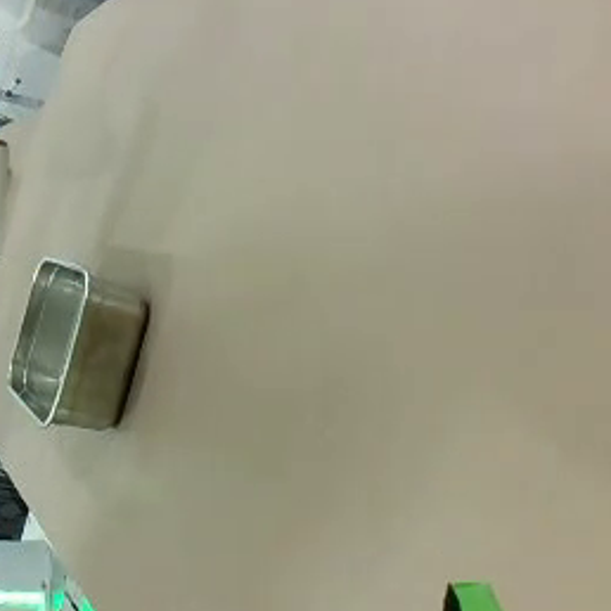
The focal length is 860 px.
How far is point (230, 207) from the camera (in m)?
0.57
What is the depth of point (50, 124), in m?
1.15
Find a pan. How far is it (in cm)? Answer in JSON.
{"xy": [81, 346], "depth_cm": 62.4}
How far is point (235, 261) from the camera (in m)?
0.54
